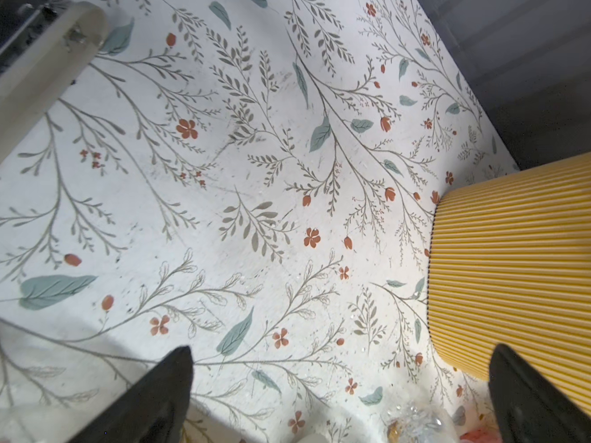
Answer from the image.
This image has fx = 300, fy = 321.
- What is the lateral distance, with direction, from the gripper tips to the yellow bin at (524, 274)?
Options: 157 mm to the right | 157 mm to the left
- 157 mm to the right
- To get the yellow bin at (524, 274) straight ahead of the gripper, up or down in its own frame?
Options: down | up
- down
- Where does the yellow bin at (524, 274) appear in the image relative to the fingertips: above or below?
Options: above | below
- above
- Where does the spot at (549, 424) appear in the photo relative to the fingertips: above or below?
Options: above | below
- below
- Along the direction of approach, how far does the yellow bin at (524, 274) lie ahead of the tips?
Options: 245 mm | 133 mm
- 133 mm
